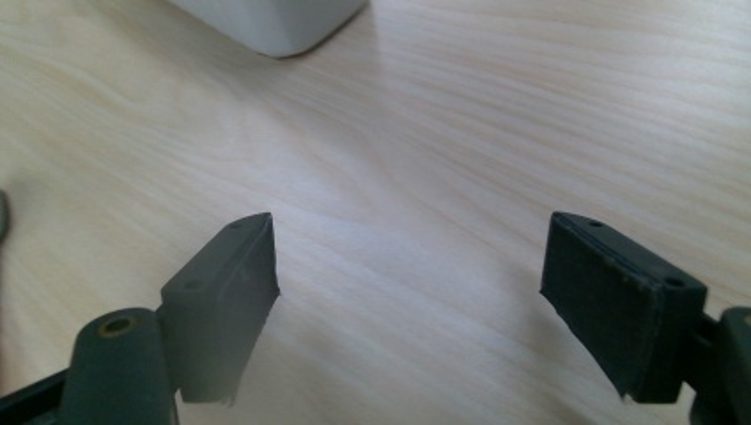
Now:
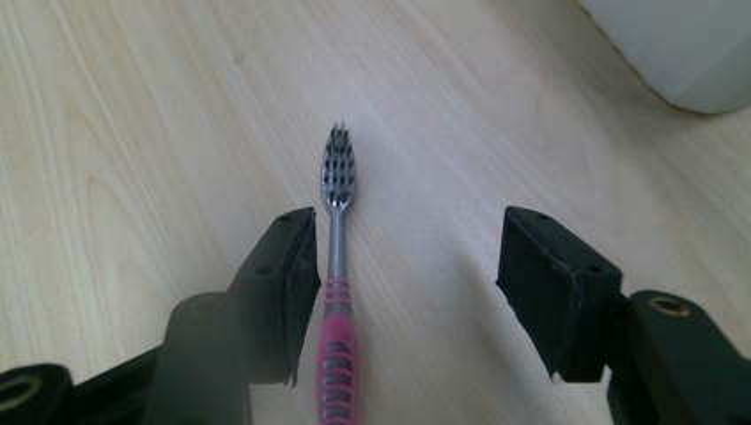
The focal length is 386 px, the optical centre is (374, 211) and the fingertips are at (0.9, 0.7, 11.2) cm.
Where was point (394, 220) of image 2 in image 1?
[52, 231]
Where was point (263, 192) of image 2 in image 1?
out of view
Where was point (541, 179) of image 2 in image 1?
[183, 148]
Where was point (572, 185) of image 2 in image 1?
[211, 142]
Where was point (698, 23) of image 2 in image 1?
out of view
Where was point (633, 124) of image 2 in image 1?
[252, 81]
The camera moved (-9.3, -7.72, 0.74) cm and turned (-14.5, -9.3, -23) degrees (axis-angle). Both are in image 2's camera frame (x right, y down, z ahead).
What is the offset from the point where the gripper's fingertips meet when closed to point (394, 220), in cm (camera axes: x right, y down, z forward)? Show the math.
Same point in image 1: (52, 231)
Lens distortion: small
Corrected for the turn = (52, 231) rotated by (14.5, 9.3, 23) degrees = (166, 28)
Parallax in x = 166 - 394 = -228 px
Pixels from centre = 166 - 374 = -208 px
Depth = (focal length * move right - pixels from centre * move ahead) / parallax = (386 * (-9.3) - (-208) * 0.74) / (-228) = (-3589.8 - (-153.92)) / (-228) = -3435.88 / (-228) = 15.1 cm
Right of the camera = (x - centre x) * depth / focal length = (394 - 374) * 15.1 / 386 = 0.8 cm
Down from the camera = (y - centre y) * depth / focal length = (220 - 211) * 15.1 / 386 = 0.4 cm
Offset = (right, down, depth) - fingertips = (0.8, 0.4, 15.1) - (0.9, 0.7, 11.2) = (-0.1, -0.3, 3.9) cm
Between the fingers? no
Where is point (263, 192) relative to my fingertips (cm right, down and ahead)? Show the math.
Same point in image 1: out of view, so can't triangulate
Depth ~ 15.8 cm
Right of the camera = (x - centre x) * depth / focal length = (263 - 374) * 15.8 / 386 = -4.5 cm
Down from the camera = (y - centre y) * depth / focal length = (192 - 211) * 15.8 / 386 = -0.8 cm
Offset = (right, down, depth) - fingertips = (-4.5, -0.8, 15.8) - (0.9, 0.7, 11.2) = (-5.4, -1.5, 4.6) cm
Between the fingers? no
